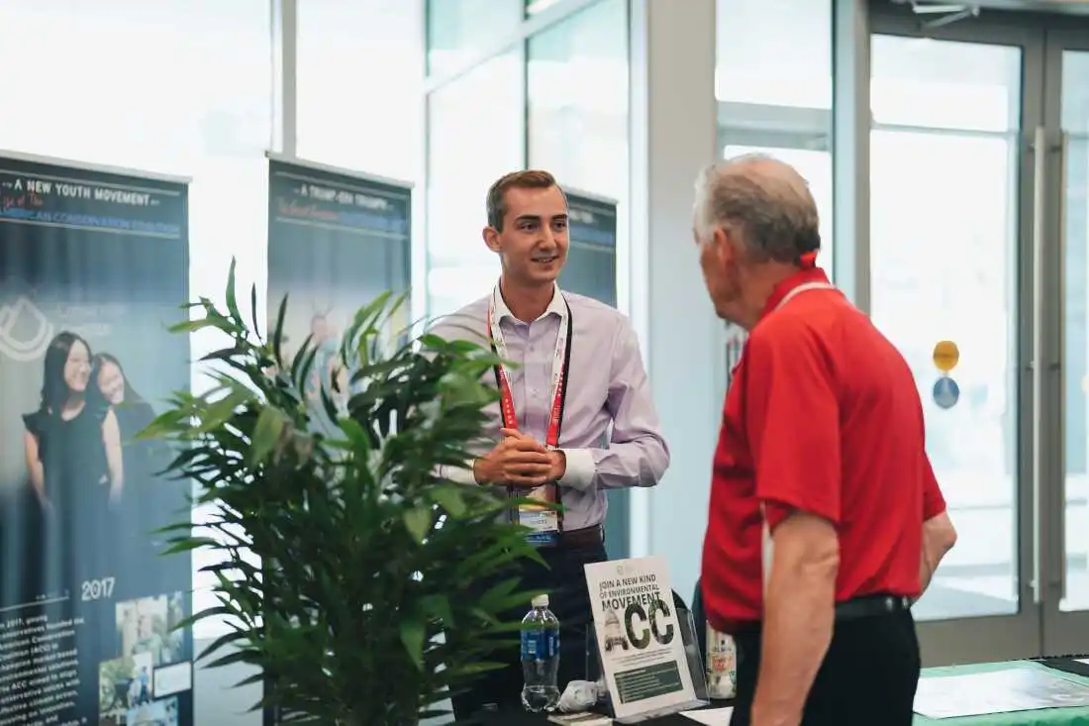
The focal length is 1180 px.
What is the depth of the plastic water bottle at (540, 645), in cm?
231.6
